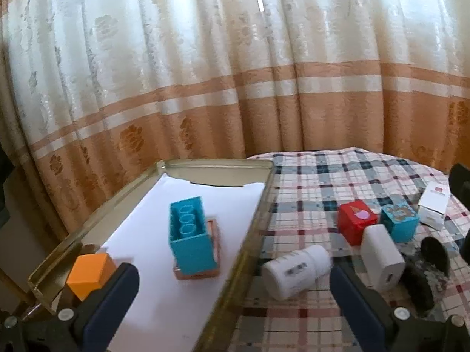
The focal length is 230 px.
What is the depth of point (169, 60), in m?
0.436
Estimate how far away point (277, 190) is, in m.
0.345
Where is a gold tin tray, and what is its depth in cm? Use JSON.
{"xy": [247, 240], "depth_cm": 18.4}
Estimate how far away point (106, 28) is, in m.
0.415
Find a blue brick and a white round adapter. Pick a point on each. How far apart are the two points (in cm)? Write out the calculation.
Blue brick: at (191, 240), depth ≈ 17.2 cm
White round adapter: at (297, 271), depth ≈ 17.3 cm
Gap in the image plane ≈ 8.7 cm
Depth gap = 17.3 - 17.2 = 0.1 cm
Distance = sqrt(gap in the image plane^2 + depth gap^2) = sqrt(8.7^2 + 0.1^2) = 8.7 cm
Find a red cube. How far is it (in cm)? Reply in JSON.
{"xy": [356, 222], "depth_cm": 20.9}
